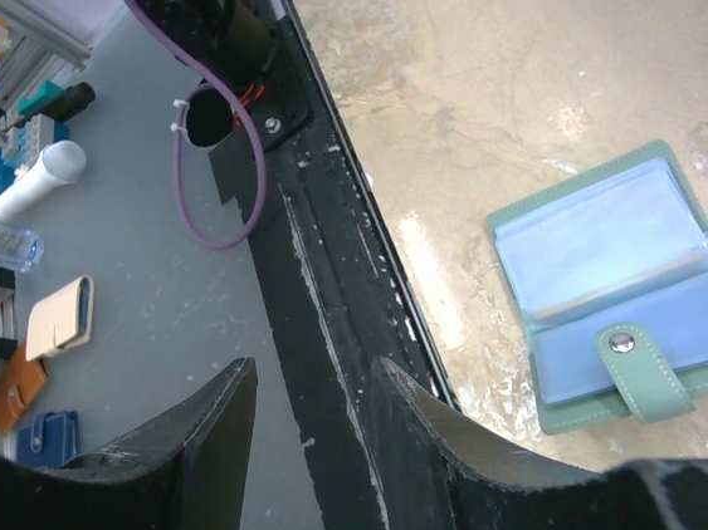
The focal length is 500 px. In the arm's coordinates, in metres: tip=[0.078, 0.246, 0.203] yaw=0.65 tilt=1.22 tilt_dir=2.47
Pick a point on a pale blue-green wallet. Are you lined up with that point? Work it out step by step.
Pale blue-green wallet: at (602, 251)
Where the gripper would land if it went straight down: (490, 407)
Gap right in the picture ~ 0.074 m
Gap up in the picture ~ 0.079 m
Picture right, in the arm's axes = (cos(yaw), sin(yaw)) = (cos(0.65), sin(0.65)) = (0.796, 0.605)
Picture up, in the arm's axes = (-sin(yaw), cos(yaw)) = (-0.605, 0.796)
Move = gap right * picture right + gap up * picture up = 0.074 * (0.796, 0.605) + 0.079 * (-0.605, 0.796) = (0.011, 0.108) m
New position = tip + move = (0.078, 0.246) + (0.011, 0.108) = (0.089, 0.354) m
Length of the move = sqrt(0.011**2 + 0.108**2) = 0.109 m
Lined up (within 0.02 m)? 0.109 >= 0.02, so no
